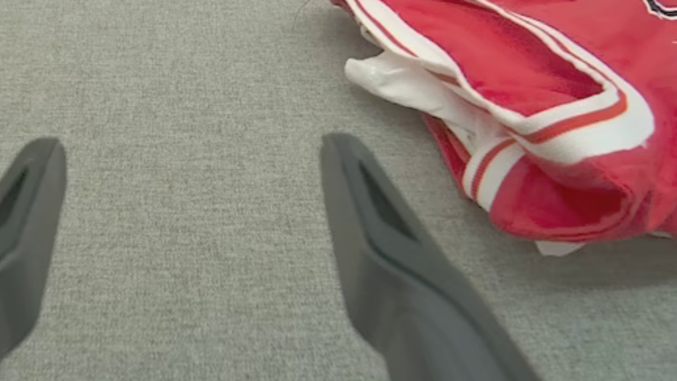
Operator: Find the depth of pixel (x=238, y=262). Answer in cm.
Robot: It's 21.4 cm away.
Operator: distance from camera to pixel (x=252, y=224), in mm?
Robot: It's roughly 225 mm from the lens.
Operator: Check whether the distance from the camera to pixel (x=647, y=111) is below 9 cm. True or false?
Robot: false
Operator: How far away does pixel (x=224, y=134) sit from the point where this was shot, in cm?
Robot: Close to 25.2 cm.
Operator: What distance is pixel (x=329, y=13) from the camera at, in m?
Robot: About 0.333 m from the camera.
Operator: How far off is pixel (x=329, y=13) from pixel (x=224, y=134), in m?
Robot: Best guess: 0.113 m.
